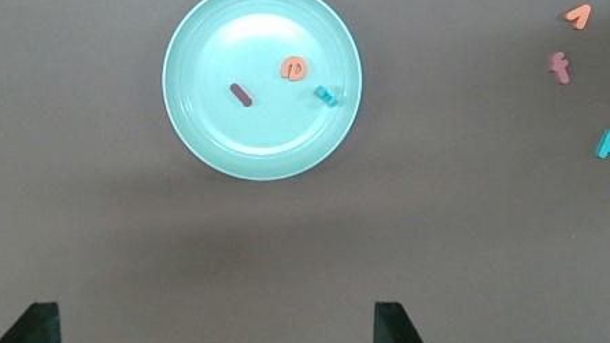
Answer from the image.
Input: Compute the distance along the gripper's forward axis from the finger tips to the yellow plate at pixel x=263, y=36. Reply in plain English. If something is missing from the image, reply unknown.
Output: unknown
